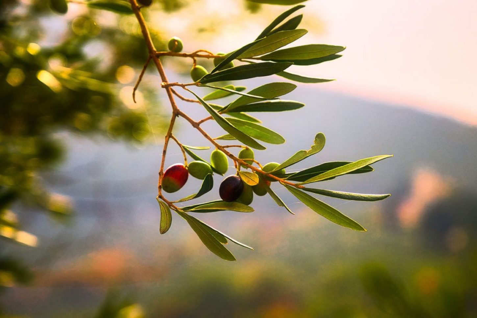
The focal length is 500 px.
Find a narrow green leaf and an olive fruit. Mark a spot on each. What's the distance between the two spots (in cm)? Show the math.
Narrow green leaf: at (346, 169), depth ≈ 28.4 cm
Olive fruit: at (174, 178), depth ≈ 31.3 cm
Gap in the image plane ≈ 10.1 cm
Depth gap = 31.3 - 28.4 = 2.9 cm
Distance = sqrt(gap in the image plane^2 + depth gap^2) = sqrt(10.1^2 + 2.9^2) = 10.5 cm
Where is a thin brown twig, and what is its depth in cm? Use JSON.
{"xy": [140, 78], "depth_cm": 30.4}
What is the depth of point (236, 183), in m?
0.300
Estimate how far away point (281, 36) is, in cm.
28.5
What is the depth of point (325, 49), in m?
0.298
